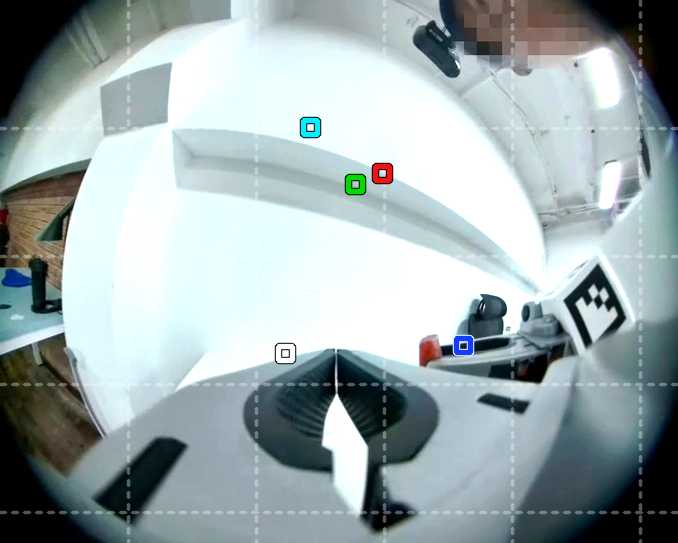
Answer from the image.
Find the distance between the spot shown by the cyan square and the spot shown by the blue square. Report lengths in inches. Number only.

25.0

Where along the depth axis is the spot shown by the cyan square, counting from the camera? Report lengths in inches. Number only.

15.5

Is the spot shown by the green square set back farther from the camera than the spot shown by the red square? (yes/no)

Yes

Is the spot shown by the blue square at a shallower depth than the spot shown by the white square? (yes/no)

Yes

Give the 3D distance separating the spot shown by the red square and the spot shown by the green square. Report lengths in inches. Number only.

4.9

